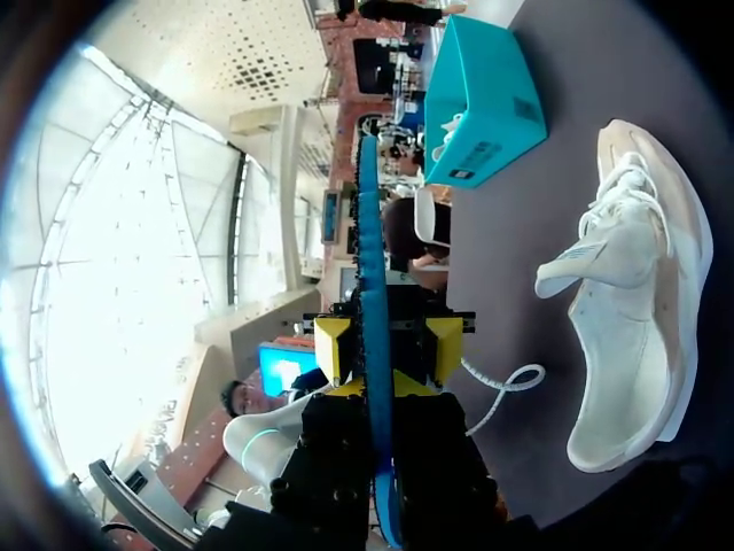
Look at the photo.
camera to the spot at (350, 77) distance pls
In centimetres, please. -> 463.8 centimetres
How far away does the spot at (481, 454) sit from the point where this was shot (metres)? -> 0.422 metres
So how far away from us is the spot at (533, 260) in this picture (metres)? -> 0.344 metres
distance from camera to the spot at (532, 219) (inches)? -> 13.6 inches
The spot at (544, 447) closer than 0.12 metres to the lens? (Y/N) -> N
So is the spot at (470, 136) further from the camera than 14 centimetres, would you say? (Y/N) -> Y
